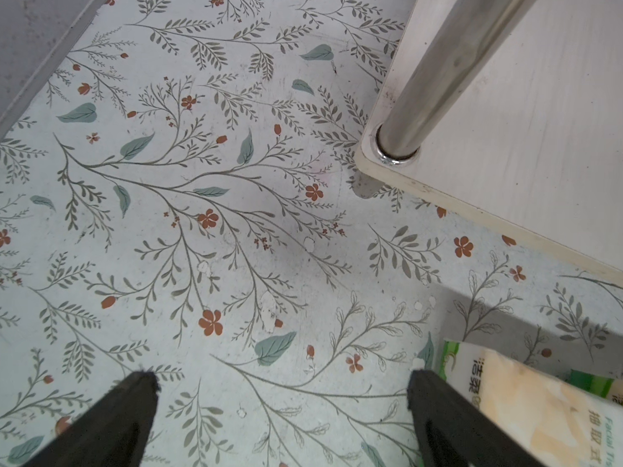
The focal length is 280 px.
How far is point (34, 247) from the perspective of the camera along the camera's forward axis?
0.201m

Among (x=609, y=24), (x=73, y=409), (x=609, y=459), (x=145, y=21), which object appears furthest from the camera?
(x=145, y=21)

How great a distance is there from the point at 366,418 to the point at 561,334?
159mm

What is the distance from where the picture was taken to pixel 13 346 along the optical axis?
0.609 feet

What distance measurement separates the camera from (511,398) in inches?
6.30

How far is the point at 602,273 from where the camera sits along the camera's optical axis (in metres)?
0.180

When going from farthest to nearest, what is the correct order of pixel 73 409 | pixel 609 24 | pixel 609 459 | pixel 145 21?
pixel 145 21, pixel 609 24, pixel 73 409, pixel 609 459

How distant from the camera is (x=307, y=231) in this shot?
22.6cm

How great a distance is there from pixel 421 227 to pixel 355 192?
0.059 metres

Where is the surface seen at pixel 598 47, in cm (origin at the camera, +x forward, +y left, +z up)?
(21.0, -19.8, 12.1)

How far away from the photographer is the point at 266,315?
8.21 inches

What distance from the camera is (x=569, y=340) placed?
228 mm

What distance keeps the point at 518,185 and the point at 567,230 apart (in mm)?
35

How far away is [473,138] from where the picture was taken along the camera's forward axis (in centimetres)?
18.4

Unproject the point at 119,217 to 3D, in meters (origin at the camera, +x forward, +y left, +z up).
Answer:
(0.213, 0.154, 0.012)

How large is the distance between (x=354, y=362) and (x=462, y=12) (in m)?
0.194

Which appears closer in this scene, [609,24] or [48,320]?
[48,320]

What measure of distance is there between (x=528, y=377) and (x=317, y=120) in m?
0.219

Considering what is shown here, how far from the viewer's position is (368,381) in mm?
207

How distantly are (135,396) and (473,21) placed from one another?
155 mm

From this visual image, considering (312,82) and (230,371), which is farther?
(312,82)

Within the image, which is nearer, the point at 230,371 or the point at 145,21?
the point at 230,371

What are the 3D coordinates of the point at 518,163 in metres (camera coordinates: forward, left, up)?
(0.182, -0.126, 0.041)
